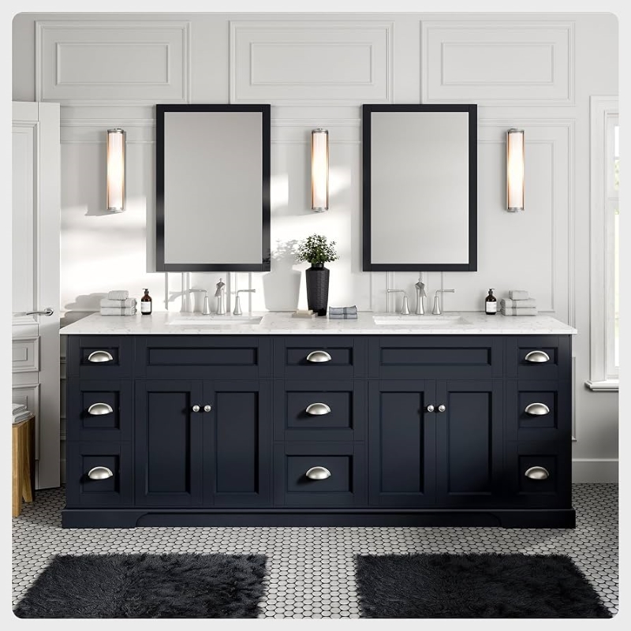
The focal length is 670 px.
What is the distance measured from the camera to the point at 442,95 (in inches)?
149

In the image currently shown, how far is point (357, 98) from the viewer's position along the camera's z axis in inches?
149

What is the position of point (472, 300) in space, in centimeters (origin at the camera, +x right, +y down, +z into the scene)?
(90, -9, 386)

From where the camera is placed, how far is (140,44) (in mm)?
3762

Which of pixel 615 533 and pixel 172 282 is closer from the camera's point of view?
pixel 615 533

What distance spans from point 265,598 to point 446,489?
3.62 feet

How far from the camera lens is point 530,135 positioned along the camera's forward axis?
12.5 feet

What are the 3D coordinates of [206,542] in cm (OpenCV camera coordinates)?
(-50, 104, 306)

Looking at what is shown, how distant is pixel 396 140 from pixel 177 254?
54.8 inches

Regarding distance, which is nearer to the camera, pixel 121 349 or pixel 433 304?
pixel 121 349

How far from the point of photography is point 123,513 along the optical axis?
323 centimetres

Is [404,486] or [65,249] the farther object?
[65,249]

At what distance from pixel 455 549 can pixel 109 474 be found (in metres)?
1.66

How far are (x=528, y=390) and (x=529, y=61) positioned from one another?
1887 millimetres

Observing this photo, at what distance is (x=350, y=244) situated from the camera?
12.6 feet

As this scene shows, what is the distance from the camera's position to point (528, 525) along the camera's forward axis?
3.24m

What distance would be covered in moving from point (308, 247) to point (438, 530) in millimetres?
1632

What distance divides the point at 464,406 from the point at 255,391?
1.01 meters

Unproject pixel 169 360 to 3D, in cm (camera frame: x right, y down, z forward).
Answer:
(-70, 21, 321)

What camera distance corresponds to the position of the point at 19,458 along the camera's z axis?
3457mm

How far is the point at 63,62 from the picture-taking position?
12.3 feet
